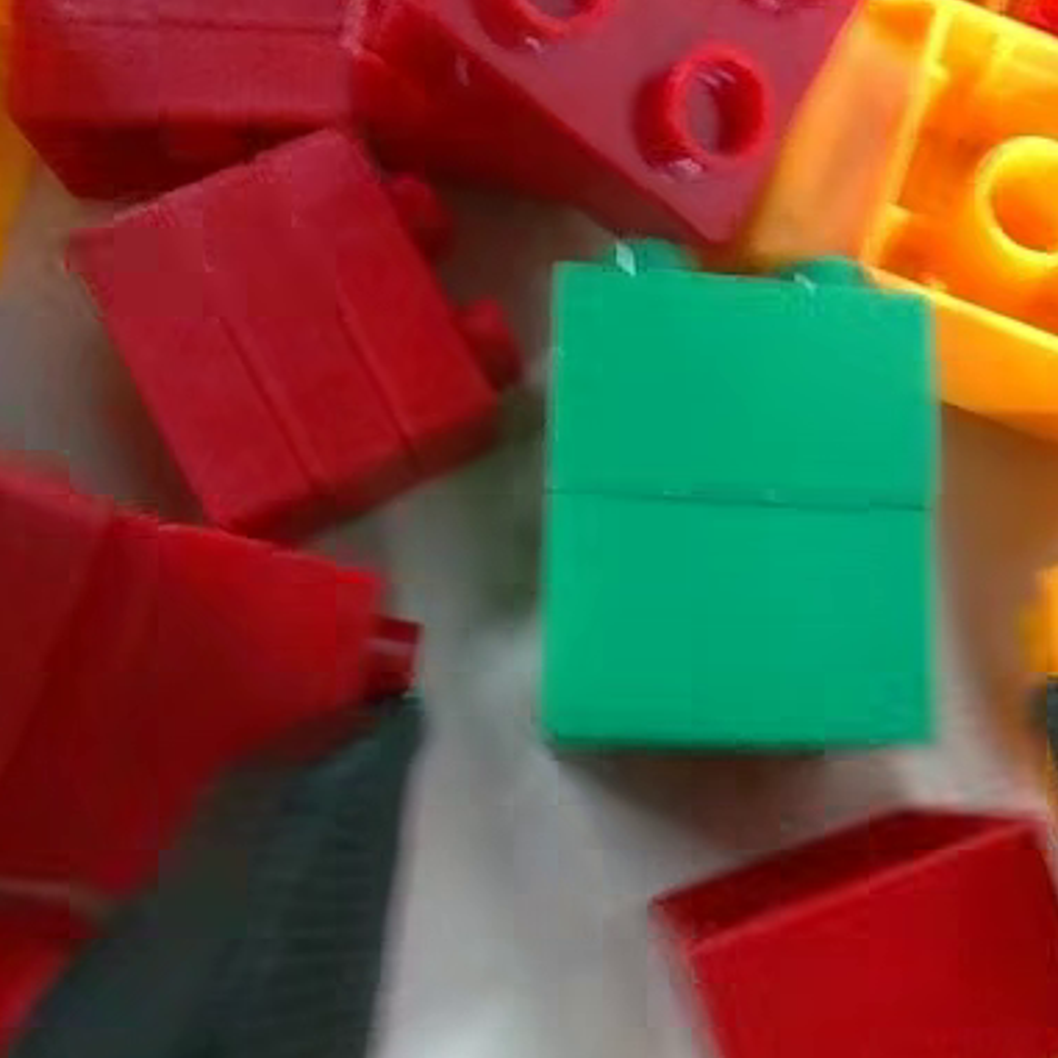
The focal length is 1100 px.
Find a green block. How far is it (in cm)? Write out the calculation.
Location: (742, 426)
Edge pixels: (736, 745), (745, 278)
Size in the image = √((745 - 736)² + (745 - 278)²) = 467 px
Real size ≈ 4.0 cm
Distance = focal length · real size / size in the image = 1100 · 4.0 / 467 = 9.4 cm
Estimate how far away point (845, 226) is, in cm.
10.4
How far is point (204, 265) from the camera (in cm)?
10.0
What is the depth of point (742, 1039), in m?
0.09
